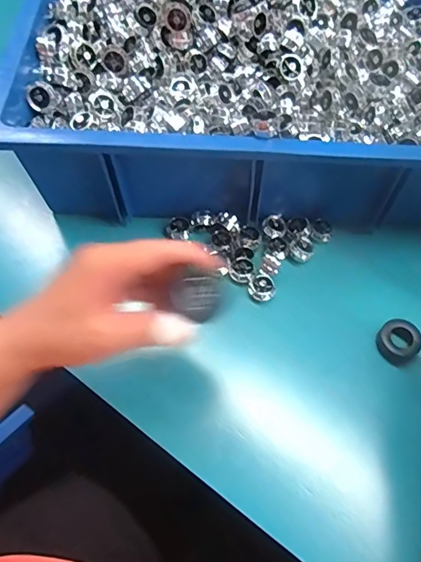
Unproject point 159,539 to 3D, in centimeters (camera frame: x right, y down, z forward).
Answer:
(-6.0, 31.0, 51.6)

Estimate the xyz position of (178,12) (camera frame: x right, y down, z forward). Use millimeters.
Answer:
(-30, -263, 460)

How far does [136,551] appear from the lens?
49.9 centimetres

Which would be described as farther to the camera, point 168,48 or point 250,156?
point 168,48

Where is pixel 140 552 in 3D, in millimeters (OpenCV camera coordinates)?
(-80, 314, 500)

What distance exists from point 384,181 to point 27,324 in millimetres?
316

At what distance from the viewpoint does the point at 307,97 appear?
1.398 ft

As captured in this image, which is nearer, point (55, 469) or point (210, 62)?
point (210, 62)

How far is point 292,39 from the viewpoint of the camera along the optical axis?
1.366ft

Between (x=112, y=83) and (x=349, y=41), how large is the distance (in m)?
0.239

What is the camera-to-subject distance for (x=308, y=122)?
40.4cm

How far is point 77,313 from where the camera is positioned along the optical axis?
28.6cm

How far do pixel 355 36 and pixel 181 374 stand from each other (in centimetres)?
38.4

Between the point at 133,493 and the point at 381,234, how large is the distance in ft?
1.397

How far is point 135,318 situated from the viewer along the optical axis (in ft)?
0.953

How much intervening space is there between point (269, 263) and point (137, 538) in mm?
358

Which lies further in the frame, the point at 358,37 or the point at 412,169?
the point at 358,37

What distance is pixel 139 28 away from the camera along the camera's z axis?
475mm

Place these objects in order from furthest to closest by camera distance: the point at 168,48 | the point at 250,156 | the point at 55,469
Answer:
the point at 55,469, the point at 168,48, the point at 250,156

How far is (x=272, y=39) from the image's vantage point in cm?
43.4

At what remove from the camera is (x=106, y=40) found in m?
0.471

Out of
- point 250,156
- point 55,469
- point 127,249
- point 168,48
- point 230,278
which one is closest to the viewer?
point 127,249

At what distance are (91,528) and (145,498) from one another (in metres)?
0.070
